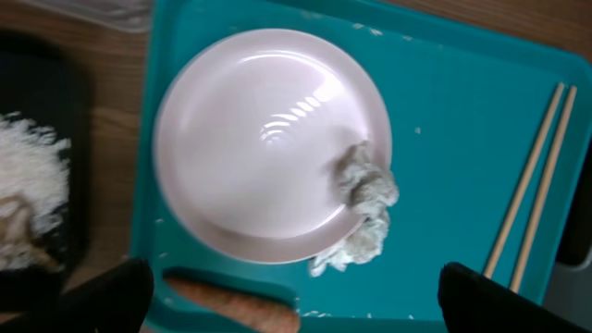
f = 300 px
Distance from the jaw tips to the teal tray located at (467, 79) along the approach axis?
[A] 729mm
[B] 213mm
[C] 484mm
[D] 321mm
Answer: B
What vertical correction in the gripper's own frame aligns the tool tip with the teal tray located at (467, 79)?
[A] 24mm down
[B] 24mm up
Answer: B
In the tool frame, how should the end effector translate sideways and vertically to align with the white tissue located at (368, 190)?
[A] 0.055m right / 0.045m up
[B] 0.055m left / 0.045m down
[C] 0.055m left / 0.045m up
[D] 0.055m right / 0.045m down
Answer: D
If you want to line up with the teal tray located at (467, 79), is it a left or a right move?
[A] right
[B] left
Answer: A
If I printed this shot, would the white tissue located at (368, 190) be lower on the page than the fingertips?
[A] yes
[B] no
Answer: B
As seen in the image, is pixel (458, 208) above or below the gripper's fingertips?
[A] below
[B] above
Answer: B
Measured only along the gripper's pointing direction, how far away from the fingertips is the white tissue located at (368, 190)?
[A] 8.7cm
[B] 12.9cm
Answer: B
